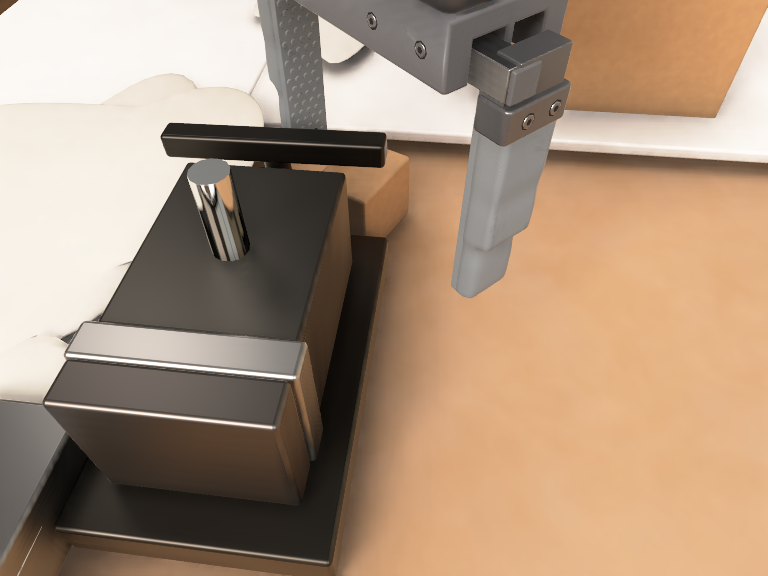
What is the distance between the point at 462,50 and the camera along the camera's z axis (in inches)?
5.80

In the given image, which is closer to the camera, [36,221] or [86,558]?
[86,558]

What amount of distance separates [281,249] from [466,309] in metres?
0.113

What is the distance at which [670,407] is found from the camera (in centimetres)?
25.5

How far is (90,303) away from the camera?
0.267 metres

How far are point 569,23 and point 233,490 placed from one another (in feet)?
1.011

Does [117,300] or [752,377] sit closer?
[117,300]

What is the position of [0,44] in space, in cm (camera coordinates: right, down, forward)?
(-29.3, -18.6, 44.6)

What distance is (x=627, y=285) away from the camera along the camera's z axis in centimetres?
30.1

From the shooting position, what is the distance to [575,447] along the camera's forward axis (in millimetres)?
243

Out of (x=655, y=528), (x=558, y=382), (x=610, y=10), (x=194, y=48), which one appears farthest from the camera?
(x=194, y=48)

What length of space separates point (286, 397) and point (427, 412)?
0.098 metres

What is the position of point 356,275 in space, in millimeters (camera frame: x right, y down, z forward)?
(-13, -6, 281)

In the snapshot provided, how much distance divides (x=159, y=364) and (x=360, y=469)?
3.83 inches

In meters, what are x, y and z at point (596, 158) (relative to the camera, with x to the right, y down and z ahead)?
(0.136, -0.083, 0.373)

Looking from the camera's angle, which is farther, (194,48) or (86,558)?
(194,48)

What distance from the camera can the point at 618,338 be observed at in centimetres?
27.9

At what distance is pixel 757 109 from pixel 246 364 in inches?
14.76

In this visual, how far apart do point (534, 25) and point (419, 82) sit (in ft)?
0.825

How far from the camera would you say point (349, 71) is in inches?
16.41

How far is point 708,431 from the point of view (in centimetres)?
24.7

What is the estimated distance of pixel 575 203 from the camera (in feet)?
1.129

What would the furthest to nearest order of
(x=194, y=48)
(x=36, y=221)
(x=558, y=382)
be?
(x=194, y=48) → (x=36, y=221) → (x=558, y=382)
